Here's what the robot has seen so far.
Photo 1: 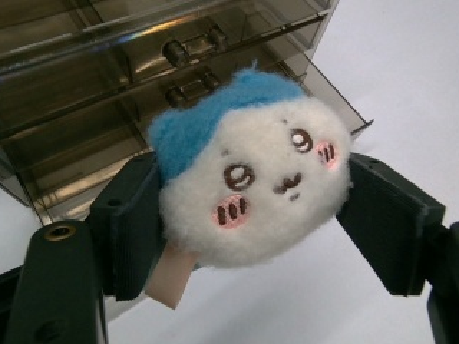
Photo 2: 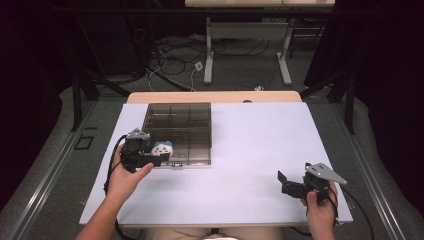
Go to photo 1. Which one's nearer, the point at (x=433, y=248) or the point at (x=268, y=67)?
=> The point at (x=433, y=248).
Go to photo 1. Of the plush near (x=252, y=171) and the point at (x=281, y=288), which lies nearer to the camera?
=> The plush near (x=252, y=171).
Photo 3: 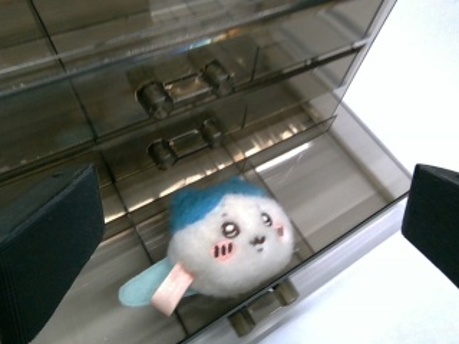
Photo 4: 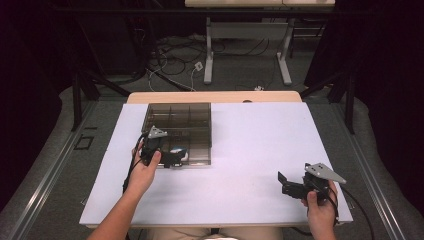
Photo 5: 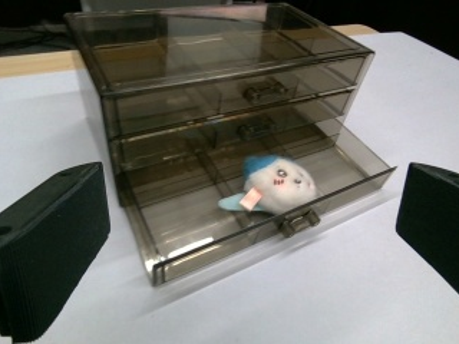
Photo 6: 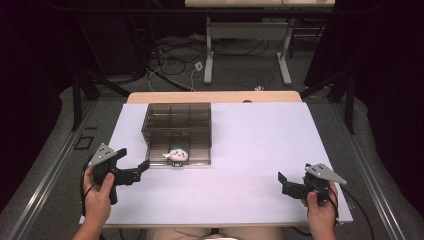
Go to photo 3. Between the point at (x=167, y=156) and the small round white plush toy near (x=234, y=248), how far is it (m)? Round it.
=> 0.05 meters.
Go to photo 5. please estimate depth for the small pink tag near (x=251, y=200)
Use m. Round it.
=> 0.23 meters.
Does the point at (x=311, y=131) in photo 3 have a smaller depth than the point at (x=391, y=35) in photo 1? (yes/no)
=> Yes.
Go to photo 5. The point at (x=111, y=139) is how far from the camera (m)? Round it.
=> 0.20 meters.
